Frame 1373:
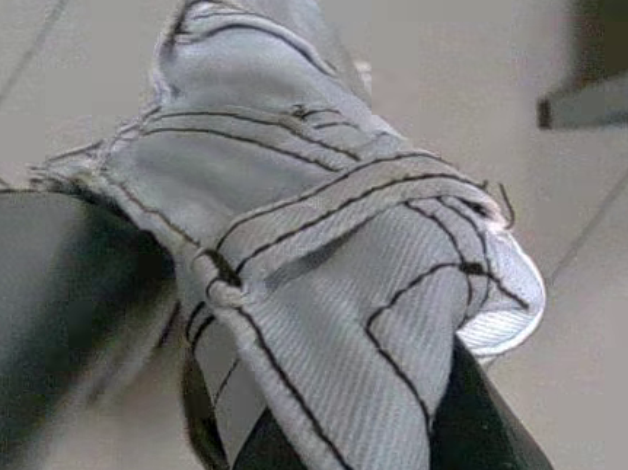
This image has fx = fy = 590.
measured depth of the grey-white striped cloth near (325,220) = 3.0 in
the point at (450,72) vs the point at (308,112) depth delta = 17.5 in
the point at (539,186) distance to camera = 24.7 in
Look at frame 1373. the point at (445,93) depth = 23.6 in
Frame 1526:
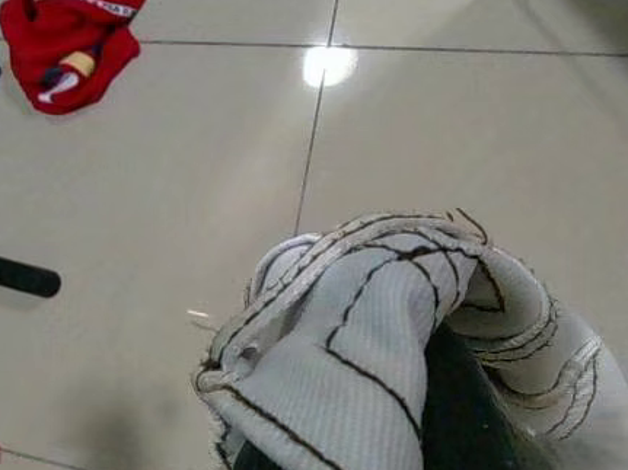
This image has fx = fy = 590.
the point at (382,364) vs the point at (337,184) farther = the point at (337,184)
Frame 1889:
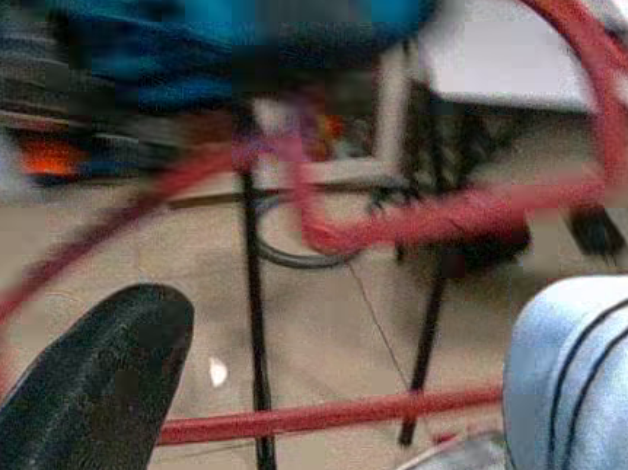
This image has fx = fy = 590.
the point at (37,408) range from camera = 2.6 in
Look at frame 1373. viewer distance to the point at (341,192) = 3.2 in
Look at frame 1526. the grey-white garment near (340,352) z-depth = 2.4 in
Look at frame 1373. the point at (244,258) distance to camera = 2.9 in
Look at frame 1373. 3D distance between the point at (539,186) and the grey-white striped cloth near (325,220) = 23.8 in
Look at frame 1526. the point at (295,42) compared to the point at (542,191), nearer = the point at (542,191)
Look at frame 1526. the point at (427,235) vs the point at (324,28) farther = the point at (324,28)
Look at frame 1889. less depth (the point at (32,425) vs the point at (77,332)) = the point at (32,425)
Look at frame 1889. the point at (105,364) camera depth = 3.0 in
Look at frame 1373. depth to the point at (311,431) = 2.2 in
